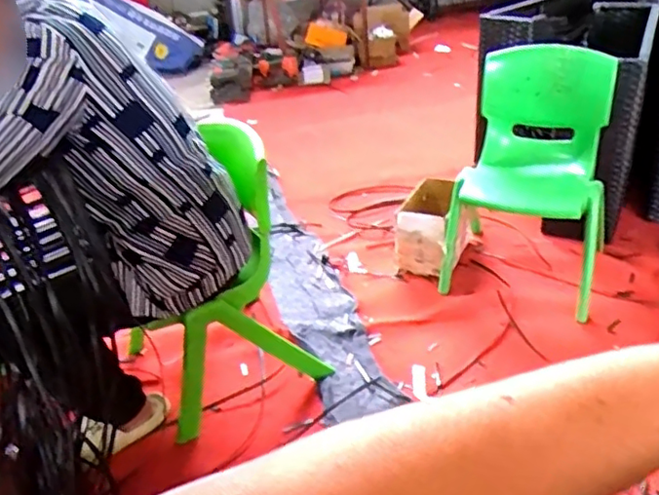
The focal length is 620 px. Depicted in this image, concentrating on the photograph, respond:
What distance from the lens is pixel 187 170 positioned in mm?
1020

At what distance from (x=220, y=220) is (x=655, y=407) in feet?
2.928

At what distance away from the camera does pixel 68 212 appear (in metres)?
0.908

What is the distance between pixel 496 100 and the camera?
57.93 inches

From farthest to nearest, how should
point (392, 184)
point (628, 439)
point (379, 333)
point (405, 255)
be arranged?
point (392, 184), point (405, 255), point (379, 333), point (628, 439)

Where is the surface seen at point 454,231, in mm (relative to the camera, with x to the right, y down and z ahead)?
(299, -38, 1477)

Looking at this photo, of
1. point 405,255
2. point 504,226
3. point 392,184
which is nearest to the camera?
point 405,255

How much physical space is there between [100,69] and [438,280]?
927 millimetres

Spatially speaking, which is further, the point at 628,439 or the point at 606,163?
the point at 606,163

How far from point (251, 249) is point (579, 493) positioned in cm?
92.5

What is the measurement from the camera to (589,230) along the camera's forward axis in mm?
1320

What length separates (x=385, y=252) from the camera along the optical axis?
1.685 m

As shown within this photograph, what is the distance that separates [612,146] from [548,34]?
575 mm

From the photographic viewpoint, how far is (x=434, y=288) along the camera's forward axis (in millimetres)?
1534

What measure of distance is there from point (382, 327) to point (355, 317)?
0.068 m

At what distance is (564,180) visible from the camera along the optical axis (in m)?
1.444

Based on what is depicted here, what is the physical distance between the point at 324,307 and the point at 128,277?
610mm

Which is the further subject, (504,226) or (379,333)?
(504,226)

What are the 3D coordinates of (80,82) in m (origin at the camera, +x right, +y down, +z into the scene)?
(-0.359, -0.238, 0.892)

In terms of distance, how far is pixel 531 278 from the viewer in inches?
59.23

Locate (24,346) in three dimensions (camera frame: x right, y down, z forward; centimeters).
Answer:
(-46.5, 15.1, 94.5)

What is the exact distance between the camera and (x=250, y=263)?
114.2cm

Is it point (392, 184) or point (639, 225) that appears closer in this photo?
point (639, 225)
